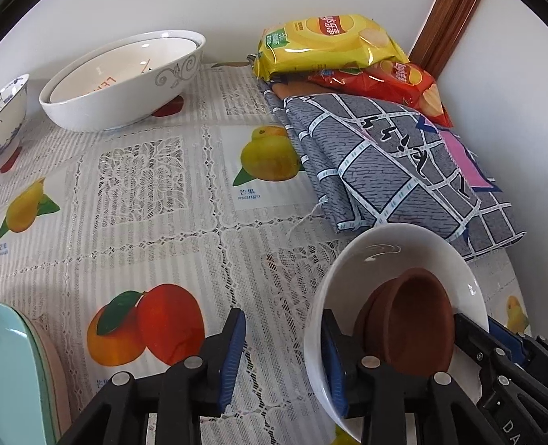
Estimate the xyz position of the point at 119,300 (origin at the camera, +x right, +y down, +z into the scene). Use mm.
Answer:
(-100, 46, 130)

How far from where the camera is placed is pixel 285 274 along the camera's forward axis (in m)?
0.159

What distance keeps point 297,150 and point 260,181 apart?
0.046 meters

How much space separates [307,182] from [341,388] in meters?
0.167

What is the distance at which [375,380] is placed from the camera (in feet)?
0.188

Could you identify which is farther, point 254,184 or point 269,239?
point 254,184

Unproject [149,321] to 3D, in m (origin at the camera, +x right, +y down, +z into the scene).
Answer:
(-0.077, 0.058, 0.127)

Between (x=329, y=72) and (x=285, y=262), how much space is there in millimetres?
255

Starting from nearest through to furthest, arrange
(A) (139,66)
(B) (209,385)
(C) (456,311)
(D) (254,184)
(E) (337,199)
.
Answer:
(B) (209,385) < (C) (456,311) < (E) (337,199) < (D) (254,184) < (A) (139,66)

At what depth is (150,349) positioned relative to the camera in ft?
0.390

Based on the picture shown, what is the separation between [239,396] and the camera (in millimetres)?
114

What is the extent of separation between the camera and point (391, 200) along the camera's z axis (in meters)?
0.141

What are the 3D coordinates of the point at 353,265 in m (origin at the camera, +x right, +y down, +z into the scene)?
(0.041, 0.022, 0.120)

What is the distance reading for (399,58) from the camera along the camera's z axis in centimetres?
21.5

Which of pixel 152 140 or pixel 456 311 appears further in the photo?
pixel 152 140

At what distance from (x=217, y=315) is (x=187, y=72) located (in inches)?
8.43

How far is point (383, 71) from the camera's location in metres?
0.265

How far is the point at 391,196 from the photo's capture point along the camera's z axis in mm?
141

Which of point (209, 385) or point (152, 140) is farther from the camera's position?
point (152, 140)

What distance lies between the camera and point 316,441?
103mm

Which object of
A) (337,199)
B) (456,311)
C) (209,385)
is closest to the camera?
(209,385)

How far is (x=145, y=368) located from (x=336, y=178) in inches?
7.09

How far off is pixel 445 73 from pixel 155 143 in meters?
0.543
